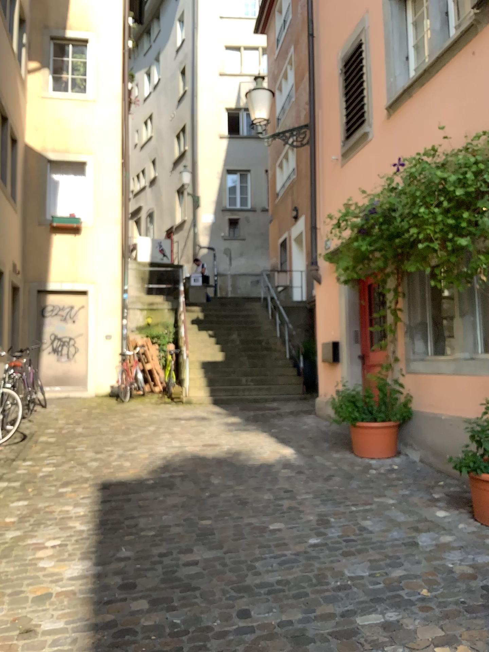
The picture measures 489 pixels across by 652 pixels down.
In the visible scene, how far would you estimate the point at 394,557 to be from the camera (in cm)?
314

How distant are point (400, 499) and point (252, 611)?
1863 mm

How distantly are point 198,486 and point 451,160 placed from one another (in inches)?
129

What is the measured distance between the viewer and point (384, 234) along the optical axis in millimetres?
4883

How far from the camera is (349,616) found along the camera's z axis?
255 cm

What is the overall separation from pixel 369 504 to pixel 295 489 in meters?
0.66

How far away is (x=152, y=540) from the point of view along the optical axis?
347 cm

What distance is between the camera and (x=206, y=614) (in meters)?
2.60

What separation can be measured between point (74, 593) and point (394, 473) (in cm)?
289

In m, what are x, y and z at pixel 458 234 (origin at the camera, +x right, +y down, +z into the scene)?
(1.59, -0.67, 4.12)

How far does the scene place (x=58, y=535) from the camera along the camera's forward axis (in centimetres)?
357

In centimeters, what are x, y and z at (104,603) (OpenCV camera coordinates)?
(-69, 137, 271)

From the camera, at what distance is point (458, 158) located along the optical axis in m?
4.11

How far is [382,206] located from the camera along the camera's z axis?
483cm

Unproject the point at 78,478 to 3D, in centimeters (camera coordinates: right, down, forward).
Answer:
(-146, 136, 484)

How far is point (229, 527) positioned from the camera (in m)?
3.67
